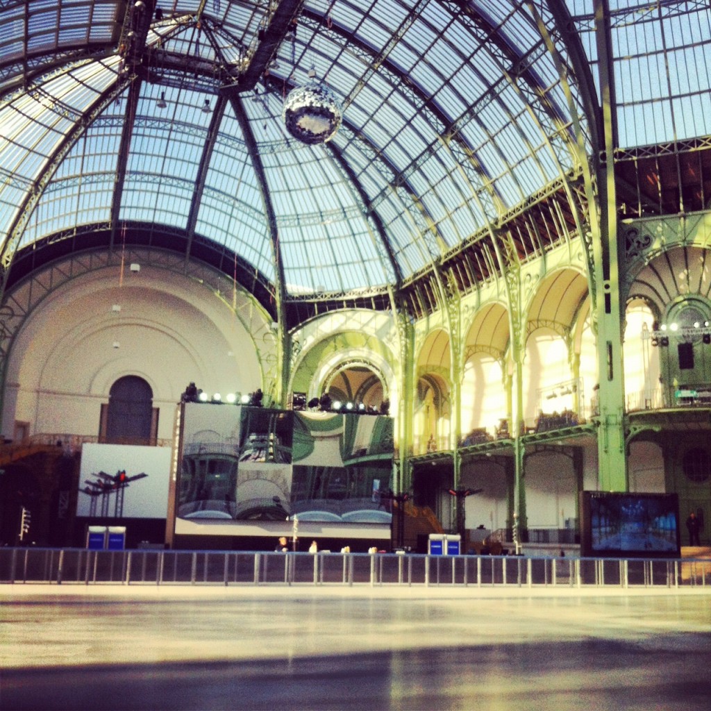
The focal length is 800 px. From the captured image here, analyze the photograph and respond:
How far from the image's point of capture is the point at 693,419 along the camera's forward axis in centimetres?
3600

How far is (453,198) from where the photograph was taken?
4812cm

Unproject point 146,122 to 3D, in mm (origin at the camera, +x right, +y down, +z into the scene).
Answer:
(-14139, -15786, 54062)

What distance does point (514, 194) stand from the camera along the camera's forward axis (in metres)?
43.8

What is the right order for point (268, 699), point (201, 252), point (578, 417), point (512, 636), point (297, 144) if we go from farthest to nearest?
point (201, 252) → point (297, 144) → point (578, 417) → point (512, 636) → point (268, 699)

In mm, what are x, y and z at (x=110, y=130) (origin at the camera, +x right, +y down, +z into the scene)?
(-16488, -15136, 53594)

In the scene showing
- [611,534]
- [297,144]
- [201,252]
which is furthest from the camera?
[201,252]

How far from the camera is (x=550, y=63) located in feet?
121

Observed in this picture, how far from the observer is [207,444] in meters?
42.7

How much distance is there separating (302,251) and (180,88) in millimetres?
16250

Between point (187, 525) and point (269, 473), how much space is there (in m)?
5.07

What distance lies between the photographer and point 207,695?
21.9ft

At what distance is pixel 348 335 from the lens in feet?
203

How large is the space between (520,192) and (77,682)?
128ft

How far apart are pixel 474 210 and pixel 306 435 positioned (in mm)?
16533

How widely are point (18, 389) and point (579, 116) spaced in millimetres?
43245

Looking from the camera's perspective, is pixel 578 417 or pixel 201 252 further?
pixel 201 252

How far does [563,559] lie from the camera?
81.9 ft

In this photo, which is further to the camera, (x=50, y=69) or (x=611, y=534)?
(x=50, y=69)

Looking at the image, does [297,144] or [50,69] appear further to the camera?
[297,144]

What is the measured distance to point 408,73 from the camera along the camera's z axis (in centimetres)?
4409

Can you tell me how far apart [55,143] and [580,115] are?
33.9 metres

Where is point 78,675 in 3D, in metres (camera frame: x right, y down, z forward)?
(-2.61, 3.02, 7.51)
